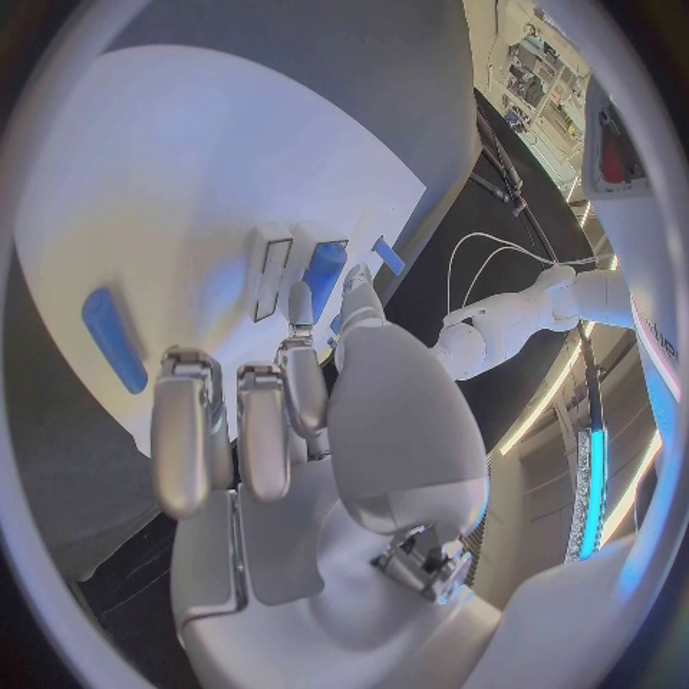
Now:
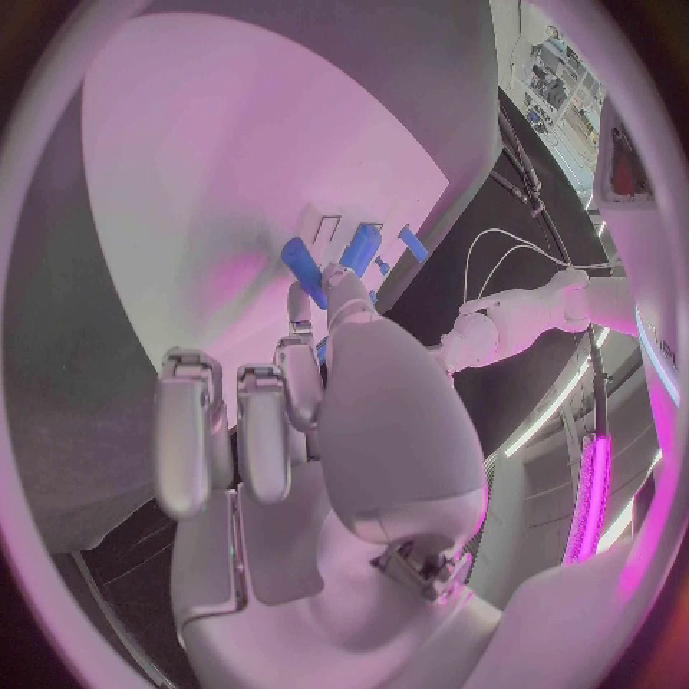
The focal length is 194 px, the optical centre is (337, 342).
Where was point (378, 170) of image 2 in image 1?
[338, 179]
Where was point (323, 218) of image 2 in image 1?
[270, 244]
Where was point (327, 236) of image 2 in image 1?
[280, 261]
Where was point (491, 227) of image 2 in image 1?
[473, 231]
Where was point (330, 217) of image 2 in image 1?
[279, 241]
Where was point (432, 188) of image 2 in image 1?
[408, 196]
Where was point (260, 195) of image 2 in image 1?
[189, 228]
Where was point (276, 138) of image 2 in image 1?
[197, 159]
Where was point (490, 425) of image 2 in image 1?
[482, 429]
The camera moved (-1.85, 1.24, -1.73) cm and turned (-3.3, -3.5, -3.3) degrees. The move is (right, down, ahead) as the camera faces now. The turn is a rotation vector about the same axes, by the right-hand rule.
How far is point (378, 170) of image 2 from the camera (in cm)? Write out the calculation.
In image 1: (338, 179)
Lens distortion: too large to triangulate
Estimated depth ≈ 12.6 cm
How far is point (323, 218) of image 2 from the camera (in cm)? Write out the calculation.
In image 1: (270, 244)
Lens distortion: too large to triangulate
Estimated depth ≈ 11.1 cm
